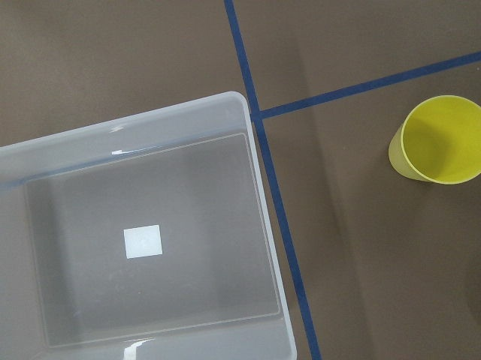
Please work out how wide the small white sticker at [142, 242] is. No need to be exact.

roughly 4 centimeters

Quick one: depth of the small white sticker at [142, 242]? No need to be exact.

I'd estimate 41 centimeters.

